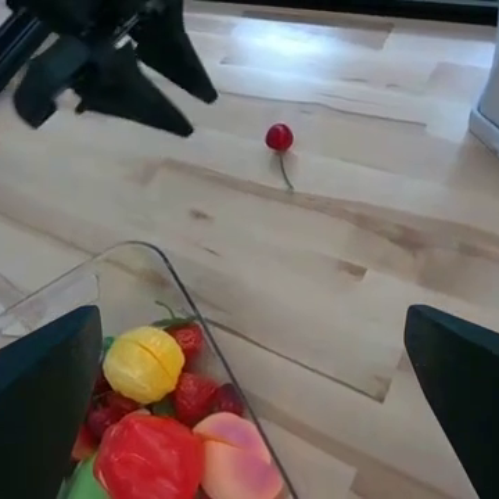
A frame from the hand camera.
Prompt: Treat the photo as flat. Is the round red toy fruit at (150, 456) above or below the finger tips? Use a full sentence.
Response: In the photo, the round red toy fruit at (150, 456) is below the finger tips.

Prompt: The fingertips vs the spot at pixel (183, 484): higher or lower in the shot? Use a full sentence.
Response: The fingertips are higher in the shot.

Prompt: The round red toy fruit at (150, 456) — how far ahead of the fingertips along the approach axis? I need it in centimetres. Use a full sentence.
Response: Along the gripper's pointing direction, the round red toy fruit at (150, 456) lies ahead of the fingertips by 9.3 cm.

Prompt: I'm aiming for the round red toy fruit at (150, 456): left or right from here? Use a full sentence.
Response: With respect to the fingers, the round red toy fruit at (150, 456) is located on the left.

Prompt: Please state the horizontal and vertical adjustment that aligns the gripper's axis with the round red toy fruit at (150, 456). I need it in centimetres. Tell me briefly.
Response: The gripper should go 5.1 cm left and 13.8 cm down.

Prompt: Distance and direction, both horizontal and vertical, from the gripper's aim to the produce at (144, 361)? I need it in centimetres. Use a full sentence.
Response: Centering the claw on the produce at (144, 361) means moving it 6.1 cm left and 11.3 cm down.

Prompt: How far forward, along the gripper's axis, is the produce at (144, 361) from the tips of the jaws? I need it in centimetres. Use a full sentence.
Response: In the pointing direction, the distance still to close between the jaws and the produce at (144, 361) is 14.6 cm.

